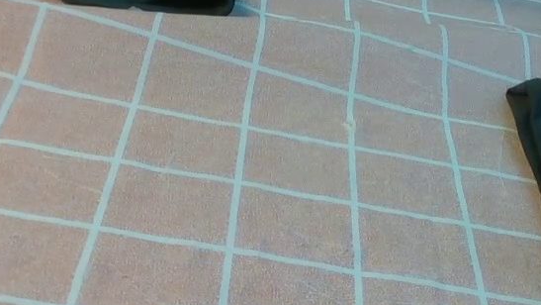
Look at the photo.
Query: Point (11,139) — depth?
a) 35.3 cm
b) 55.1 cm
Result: a
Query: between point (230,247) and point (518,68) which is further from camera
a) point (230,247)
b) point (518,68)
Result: b
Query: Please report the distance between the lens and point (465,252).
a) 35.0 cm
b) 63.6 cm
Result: a
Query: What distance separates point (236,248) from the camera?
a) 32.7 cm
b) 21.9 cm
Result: a
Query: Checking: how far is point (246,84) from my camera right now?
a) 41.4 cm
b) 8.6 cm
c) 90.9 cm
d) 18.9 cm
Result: a
